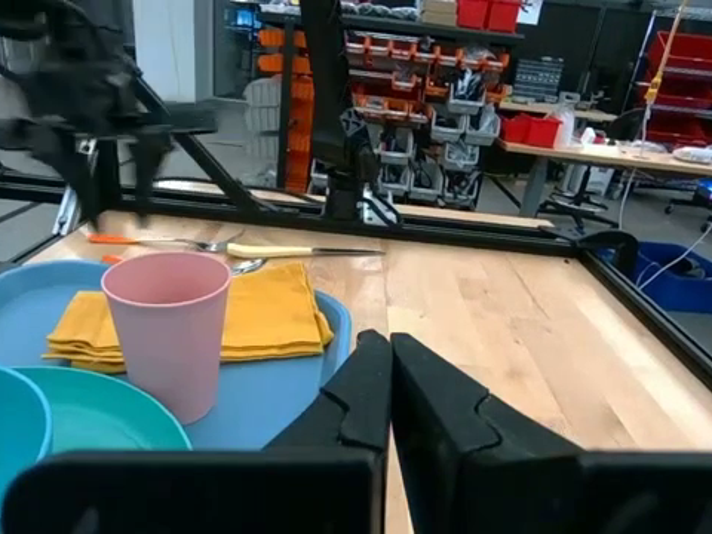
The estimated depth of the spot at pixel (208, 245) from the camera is 25 in.
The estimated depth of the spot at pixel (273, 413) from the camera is 15 in.
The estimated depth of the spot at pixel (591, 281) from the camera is 26 in.
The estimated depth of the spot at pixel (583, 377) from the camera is 18 in.
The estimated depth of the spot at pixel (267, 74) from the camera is 108 in.
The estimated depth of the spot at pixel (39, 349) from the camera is 16 in.
